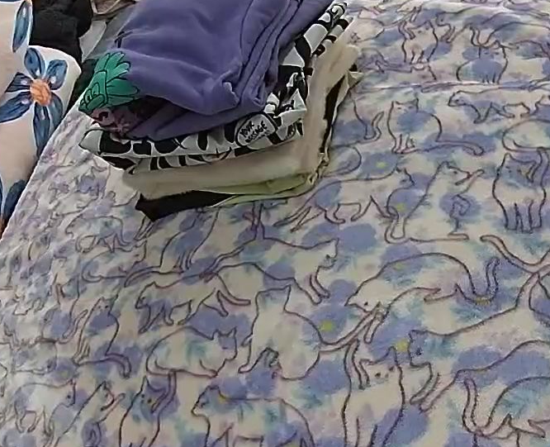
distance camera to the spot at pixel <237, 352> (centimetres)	49.1
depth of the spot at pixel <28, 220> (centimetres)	88.8
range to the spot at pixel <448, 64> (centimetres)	66.8
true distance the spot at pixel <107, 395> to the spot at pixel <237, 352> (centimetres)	17.3
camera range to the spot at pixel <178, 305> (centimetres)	57.3
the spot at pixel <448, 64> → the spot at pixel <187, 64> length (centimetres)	35.9
